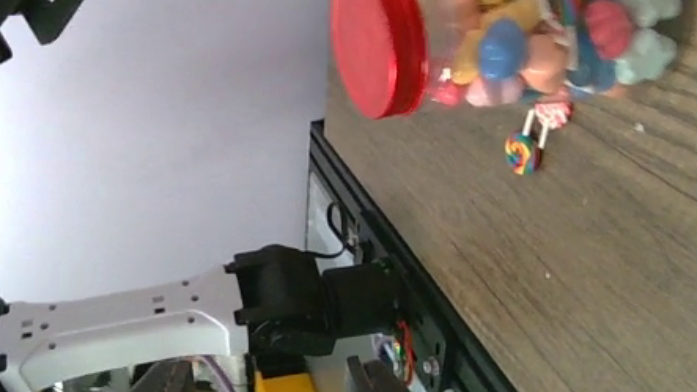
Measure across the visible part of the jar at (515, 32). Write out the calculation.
Real size: about 12.9 cm
Endpoints: (332, 40), (654, 27)
Size in pixels = sqrt((654 - 332)^2 + (40 - 27)^2) = 322 px
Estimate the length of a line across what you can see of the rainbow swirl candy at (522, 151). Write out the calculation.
Real size: about 2.3 cm
Endpoints: (522, 134), (522, 173)
Size in pixels = 173 - 134 = 39 px
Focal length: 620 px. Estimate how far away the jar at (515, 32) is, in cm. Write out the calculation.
Depth = focal length * real size / size in pixels = 620 * 12.9 / 322 = 24.8 cm
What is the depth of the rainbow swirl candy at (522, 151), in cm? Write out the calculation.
Depth = focal length * real size / size in pixels = 620 * 2.3 / 39 = 36.6 cm
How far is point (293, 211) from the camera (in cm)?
87.3
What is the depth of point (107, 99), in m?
0.741
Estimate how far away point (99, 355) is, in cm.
47.6
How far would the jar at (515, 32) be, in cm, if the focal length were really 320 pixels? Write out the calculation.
Depth = focal length * real size / size in pixels = 320 * 12.9 / 322 = 12.8 cm
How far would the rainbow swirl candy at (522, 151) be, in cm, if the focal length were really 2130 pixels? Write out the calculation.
Depth = focal length * real size / size in pixels = 2130 * 2.3 / 39 = 125.6 cm
